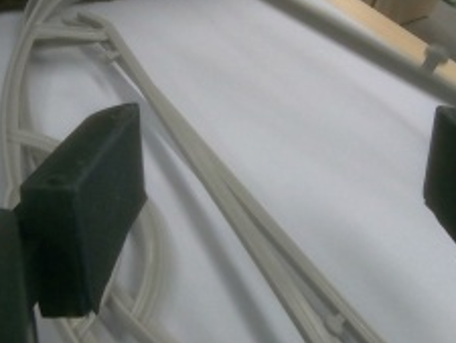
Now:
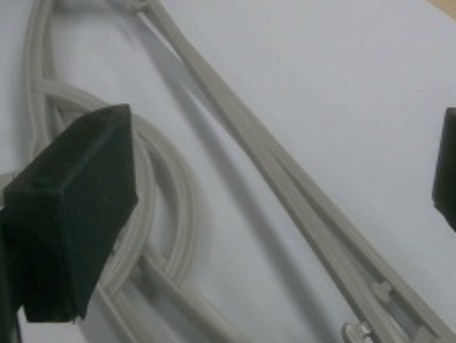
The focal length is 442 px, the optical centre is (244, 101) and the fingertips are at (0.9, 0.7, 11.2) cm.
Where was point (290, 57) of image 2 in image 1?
[256, 101]
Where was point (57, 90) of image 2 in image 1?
[32, 140]
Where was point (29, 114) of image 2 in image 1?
[5, 164]
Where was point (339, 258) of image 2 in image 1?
[295, 294]
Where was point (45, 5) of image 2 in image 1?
[22, 56]
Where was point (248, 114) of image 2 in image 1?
[214, 157]
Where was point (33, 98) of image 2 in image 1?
[9, 148]
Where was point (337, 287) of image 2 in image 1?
[292, 321]
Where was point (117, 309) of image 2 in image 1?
out of view
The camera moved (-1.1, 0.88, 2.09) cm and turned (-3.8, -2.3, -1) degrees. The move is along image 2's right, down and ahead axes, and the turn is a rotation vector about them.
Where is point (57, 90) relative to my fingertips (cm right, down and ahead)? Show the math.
Same point in image 1: (32, 140)
Lens distortion: small
Corrected for the turn = (32, 140) rotated by (3.8, 2.3, 1) degrees = (54, 107)
Disparity in y = 107 - 90 = 17 px
Pixels from centre = 107 - 101 = 6 px
Depth = (focal length · move down - pixels from centre · move ahead) / disparity = (442 · 0.88 - 6 · 2.09) / 17 = (388.96 - 12.54) / 17 = 376.42 / 17 = 22.1 cm
Right of the camera = (x - centre x) · depth / focal length = (57 - 244) · 22.1 / 442 = -9.3 cm
Down from the camera = (y - centre y) · depth / focal length = (90 - 101) · 22.1 / 442 = -0.6 cm
From the fingertips = (right, down, depth) - fingertips = (-9.3, -0.6, 22.1) - (0.9, 0.7, 11.2) = (-10.2, -1.3, 10.9) cm
Between the fingers? no
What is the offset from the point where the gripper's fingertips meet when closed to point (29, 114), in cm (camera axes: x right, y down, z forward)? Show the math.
Same point in image 1: (5, 164)
Lens distortion: small
Corrected for the turn = (5, 164) rotated by (3.8, 2.3, 1) degrees = (28, 129)
Disparity in y = 129 - 114 = 15 px
Pixels from centre = 129 - 101 = 28 px
Depth = (focal length · move down - pixels from centre · move ahead) / disparity = (442 · 0.88 - 28 · 2.09) / 15 = (388.96 - 58.52) / 15 = 330.44 / 15 = 22.0 cm
Right of the camera = (x - centre x) · depth / focal length = (29 - 244) · 22.0 / 442 = -10.7 cm
Down from the camera = (y - centre y) · depth / focal length = (114 - 101) · 22.0 / 442 = 0.6 cm
From the fingertips = (right, down, depth) - fingertips = (-10.7, 0.6, 22.0) - (0.9, 0.7, 11.2) = (-11.6, -0.1, 10.8) cm
Between the fingers? no
